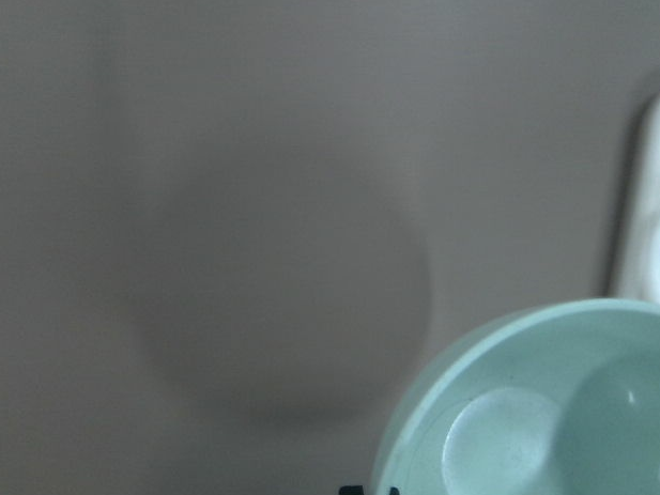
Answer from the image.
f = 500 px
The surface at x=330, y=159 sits 0.23 m from the camera.
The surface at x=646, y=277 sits 0.28 m from the camera.
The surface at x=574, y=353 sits 0.18 m from the camera.
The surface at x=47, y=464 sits 0.21 m from the camera.
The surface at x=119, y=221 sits 0.21 m from the camera.
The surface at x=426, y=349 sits 0.25 m from the camera.
